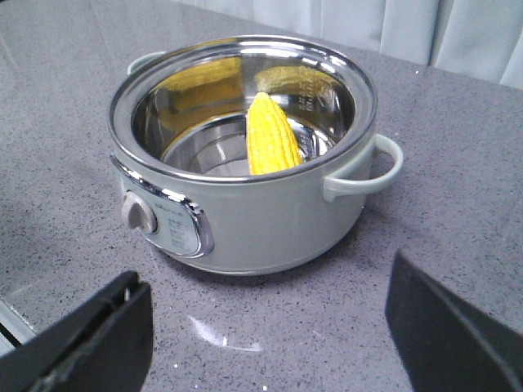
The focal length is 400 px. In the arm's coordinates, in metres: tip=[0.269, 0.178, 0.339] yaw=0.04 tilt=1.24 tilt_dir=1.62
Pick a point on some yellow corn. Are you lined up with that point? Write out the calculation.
Yellow corn: at (267, 137)
Spot straight below the gripper: below the picture
Gap right in the picture ≈ -0.002 m
Gap up in the picture ≈ 0.255 m
Picture right, in the arm's axes = (cos(yaw), sin(yaw)) = (cos(0.04), sin(0.04)) = (0.999, 0.040)
Picture up, in the arm's axes = (-sin(yaw), cos(yaw)) = (-0.040, 0.999)
Move = gap right × picture right + gap up × picture up = -0.002 × (0.999, 0.040) + 0.255 × (-0.040, 0.999) = (-0.012, 0.255) m
New position = tip + move = (0.269, 0.178) + (-0.012, 0.255) = (0.257, 0.433) m
Distance to move = √((-0.012)² + 0.255²) = 0.255 m
Lined up (within 0.02 m)? 0.255 ≥ 0.02, so no
